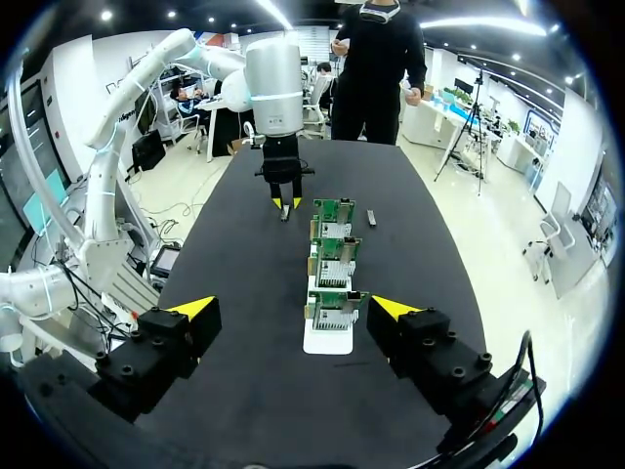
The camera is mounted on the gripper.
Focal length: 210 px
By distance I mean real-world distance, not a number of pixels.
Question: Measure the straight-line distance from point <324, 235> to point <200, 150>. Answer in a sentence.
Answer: As the crow flies, point <324, 235> to point <200, 150> is 298.1 centimeters.

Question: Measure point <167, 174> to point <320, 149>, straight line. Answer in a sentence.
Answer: The straight-line distance between point <167, 174> and point <320, 149> is 245.2 centimeters.

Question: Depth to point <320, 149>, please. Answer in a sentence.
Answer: The z-distance from the camera to point <320, 149> is 73.1 centimeters.

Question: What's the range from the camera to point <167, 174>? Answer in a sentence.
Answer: The z-distance from the camera to point <167, 174> is 227.5 centimeters.

